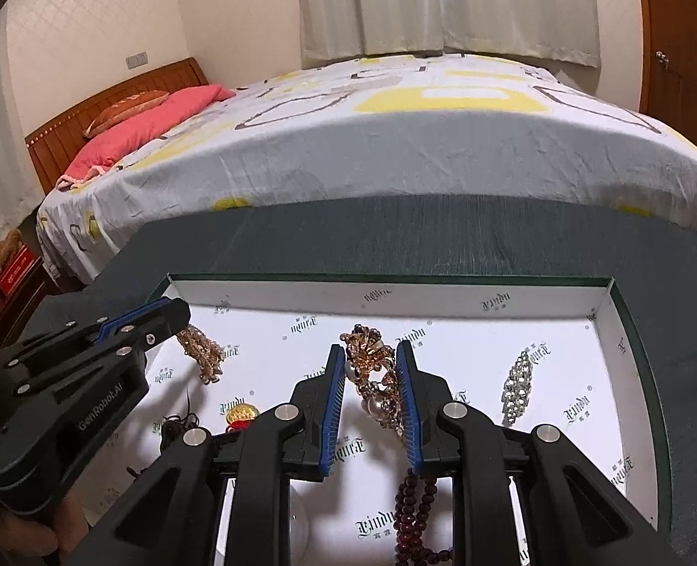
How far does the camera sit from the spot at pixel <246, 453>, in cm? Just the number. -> 6.4
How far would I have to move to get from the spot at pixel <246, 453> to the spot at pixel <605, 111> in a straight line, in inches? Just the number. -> 22.2
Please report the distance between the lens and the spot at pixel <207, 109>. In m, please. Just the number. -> 1.124
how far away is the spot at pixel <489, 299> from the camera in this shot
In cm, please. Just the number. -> 16.5
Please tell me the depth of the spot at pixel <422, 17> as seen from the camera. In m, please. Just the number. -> 1.056
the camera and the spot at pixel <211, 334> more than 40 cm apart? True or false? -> false
